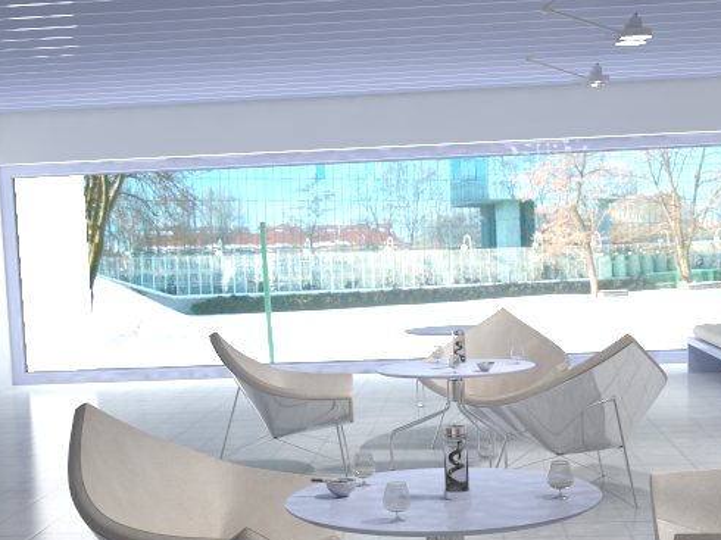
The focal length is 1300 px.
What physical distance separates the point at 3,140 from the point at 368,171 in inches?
142

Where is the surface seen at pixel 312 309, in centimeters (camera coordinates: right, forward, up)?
(-49, 1339, -41)

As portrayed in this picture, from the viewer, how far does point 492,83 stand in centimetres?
1104

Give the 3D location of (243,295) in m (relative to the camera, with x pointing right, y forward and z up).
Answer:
(-1.20, 13.44, -0.26)

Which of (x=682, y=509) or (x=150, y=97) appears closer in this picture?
(x=682, y=509)

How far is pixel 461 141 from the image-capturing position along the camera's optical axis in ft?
37.6

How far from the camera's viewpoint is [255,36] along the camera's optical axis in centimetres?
802

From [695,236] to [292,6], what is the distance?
22.8ft

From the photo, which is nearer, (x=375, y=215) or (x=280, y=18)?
(x=280, y=18)

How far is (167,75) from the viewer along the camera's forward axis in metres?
9.85

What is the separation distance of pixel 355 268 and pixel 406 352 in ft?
3.30

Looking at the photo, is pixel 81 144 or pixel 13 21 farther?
pixel 81 144

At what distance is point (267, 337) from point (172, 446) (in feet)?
30.8

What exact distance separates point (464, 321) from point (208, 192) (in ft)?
9.61

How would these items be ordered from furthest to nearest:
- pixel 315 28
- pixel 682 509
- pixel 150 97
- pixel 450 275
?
1. pixel 450 275
2. pixel 150 97
3. pixel 315 28
4. pixel 682 509

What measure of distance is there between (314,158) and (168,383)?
7.82 ft

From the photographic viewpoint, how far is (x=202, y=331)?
44.3ft

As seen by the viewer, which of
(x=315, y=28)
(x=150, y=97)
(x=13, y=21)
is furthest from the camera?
(x=150, y=97)

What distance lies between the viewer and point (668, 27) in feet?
27.9

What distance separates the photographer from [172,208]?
531 inches

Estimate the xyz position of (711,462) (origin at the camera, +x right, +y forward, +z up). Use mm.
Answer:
(1792, 6601, -983)

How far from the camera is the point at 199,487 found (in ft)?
13.2

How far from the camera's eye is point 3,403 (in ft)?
34.5
